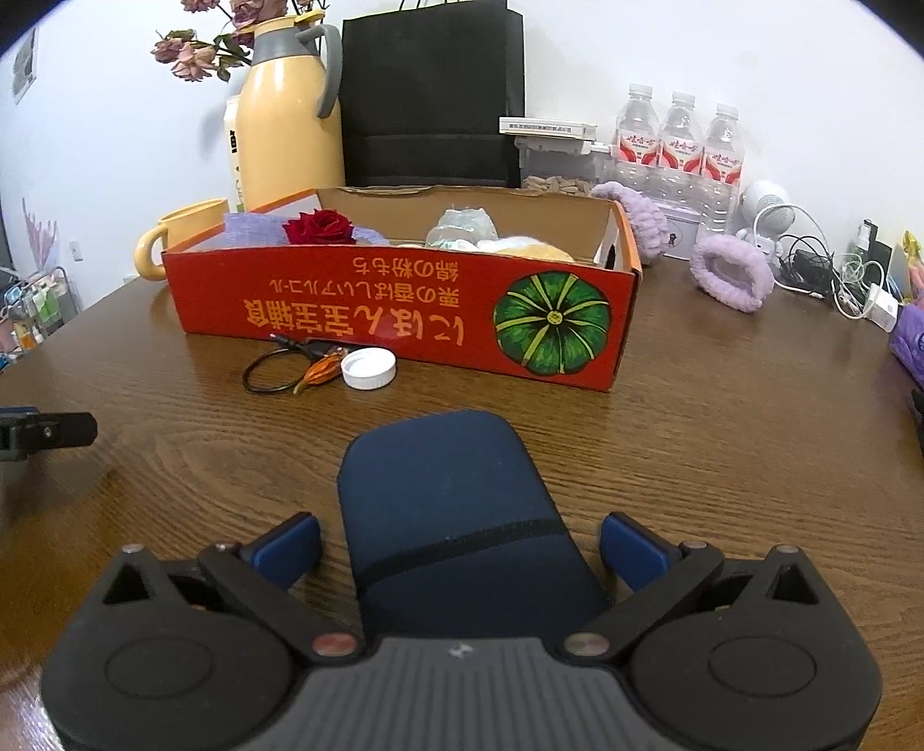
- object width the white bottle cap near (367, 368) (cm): 3.1
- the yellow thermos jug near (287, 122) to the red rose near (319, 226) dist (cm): 24.4
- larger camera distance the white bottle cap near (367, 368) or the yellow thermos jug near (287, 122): yellow thermos jug
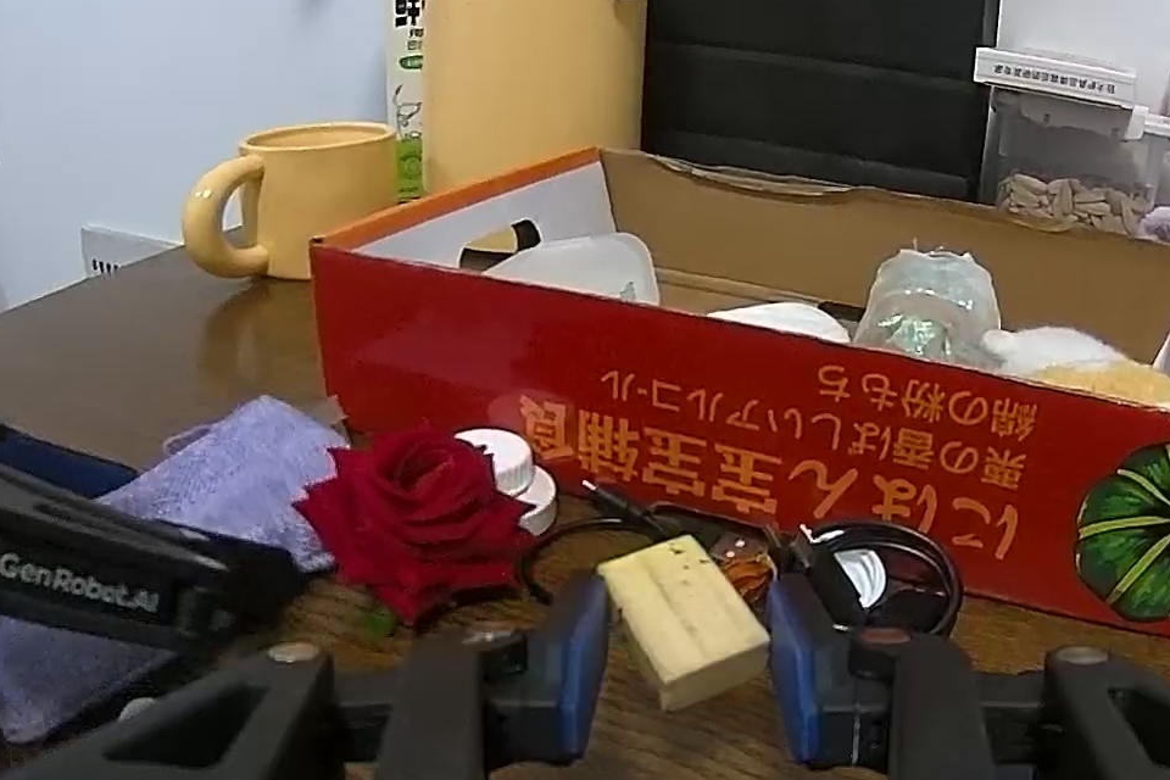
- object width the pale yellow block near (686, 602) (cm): 2.0
